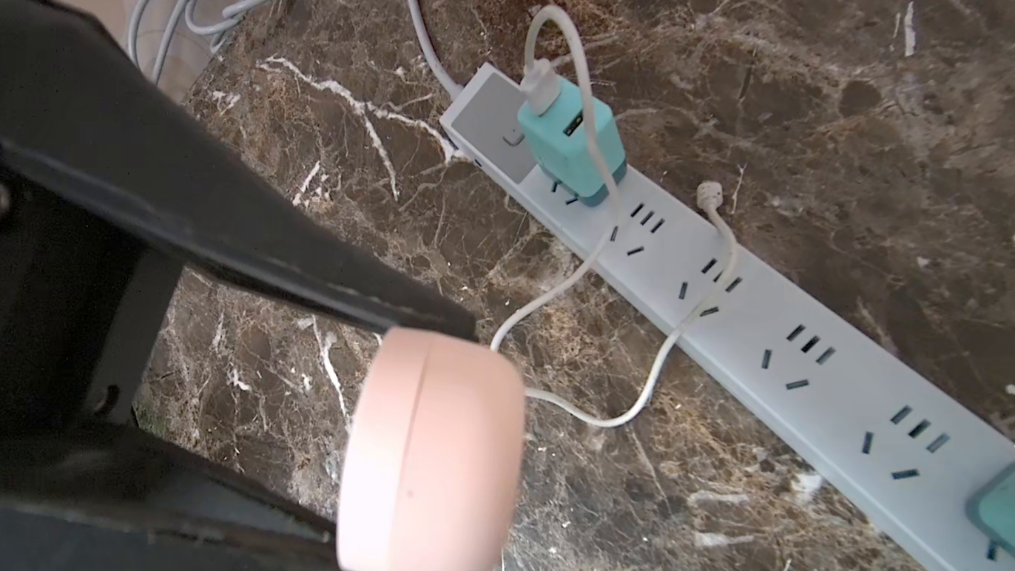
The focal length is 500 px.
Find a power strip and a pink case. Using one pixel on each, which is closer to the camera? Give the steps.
Power strip: at (908, 454), depth ≈ 17.4 cm
Pink case: at (435, 436), depth ≈ 7.1 cm
Comparison: 7.1 < 17.4
Answer: pink case
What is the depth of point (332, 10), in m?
0.429
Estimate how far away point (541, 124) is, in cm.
21.8
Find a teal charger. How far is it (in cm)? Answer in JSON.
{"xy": [553, 131], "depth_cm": 21.5}
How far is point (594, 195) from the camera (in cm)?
24.2
